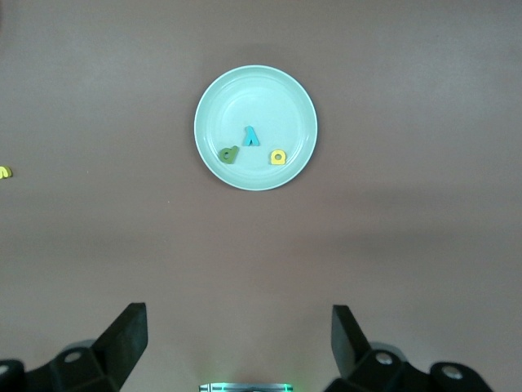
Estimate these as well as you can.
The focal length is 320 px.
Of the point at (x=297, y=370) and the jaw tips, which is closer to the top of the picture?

the jaw tips

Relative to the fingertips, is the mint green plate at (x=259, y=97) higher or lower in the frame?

higher

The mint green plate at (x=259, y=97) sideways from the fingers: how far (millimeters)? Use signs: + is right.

+9

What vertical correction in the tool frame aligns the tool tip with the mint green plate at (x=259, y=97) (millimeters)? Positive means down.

-180

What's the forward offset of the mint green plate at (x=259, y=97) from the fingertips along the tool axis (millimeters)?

375

